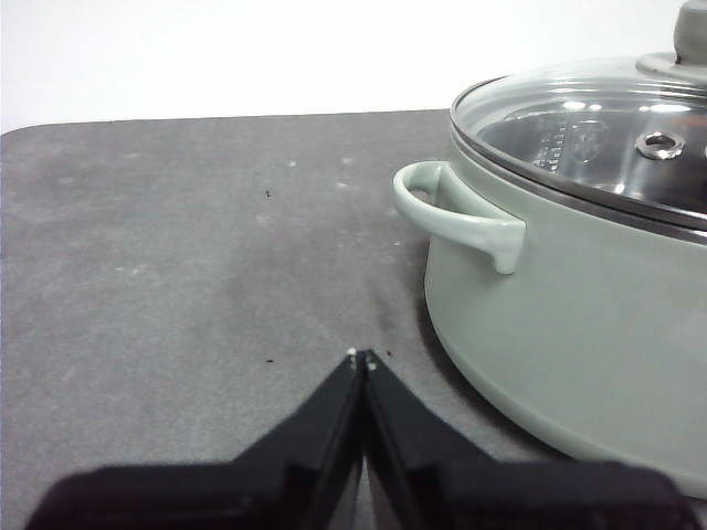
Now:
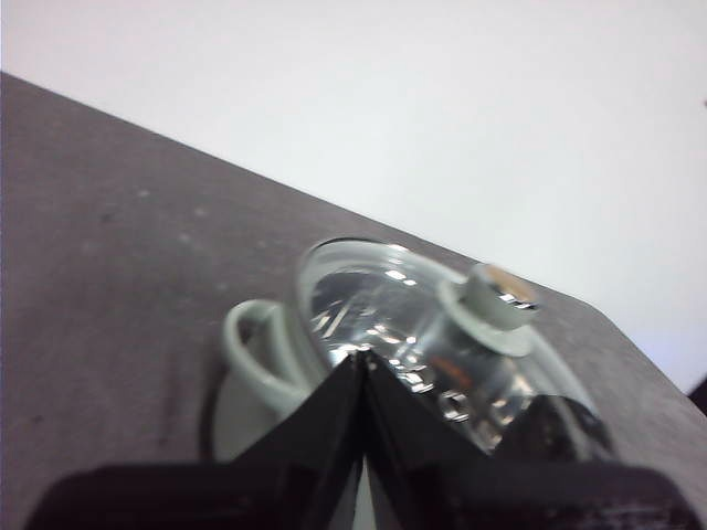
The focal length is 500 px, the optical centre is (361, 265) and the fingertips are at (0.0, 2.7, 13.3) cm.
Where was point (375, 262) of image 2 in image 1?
[541, 100]
